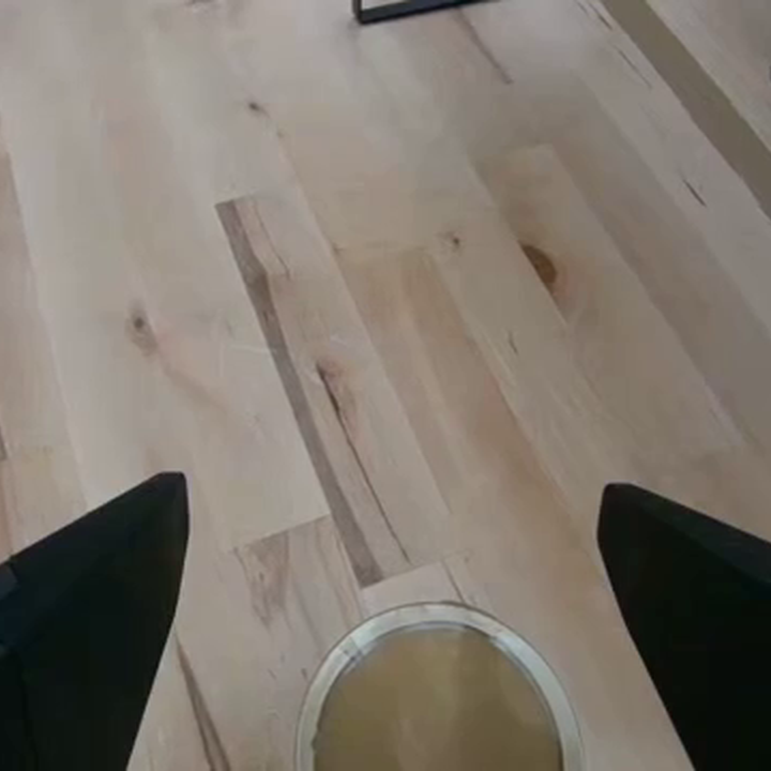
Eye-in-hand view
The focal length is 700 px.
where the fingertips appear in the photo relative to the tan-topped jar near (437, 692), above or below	above
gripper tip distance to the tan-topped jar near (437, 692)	6.0 centimetres
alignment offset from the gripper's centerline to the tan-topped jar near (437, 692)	1.2 centimetres to the right; 5.6 centimetres down
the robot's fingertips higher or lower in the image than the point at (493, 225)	lower
